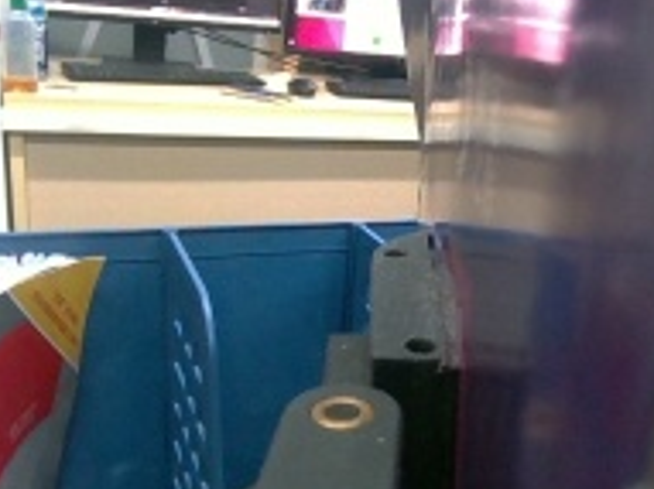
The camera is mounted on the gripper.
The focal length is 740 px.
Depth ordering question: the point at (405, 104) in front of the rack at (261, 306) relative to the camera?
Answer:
no
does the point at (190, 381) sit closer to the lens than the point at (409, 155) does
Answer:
yes
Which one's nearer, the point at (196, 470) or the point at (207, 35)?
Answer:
point at (196, 470)
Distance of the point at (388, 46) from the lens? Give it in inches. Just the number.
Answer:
74.9
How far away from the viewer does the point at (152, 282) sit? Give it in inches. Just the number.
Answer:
12.0
